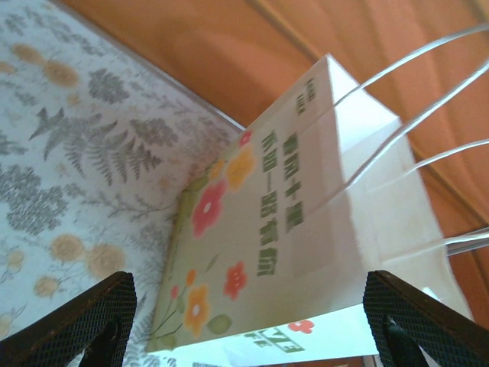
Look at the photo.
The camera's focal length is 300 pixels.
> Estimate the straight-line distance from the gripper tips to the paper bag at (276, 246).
11.3cm
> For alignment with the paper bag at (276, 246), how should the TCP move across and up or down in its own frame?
1.9cm to the right, 5.9cm down
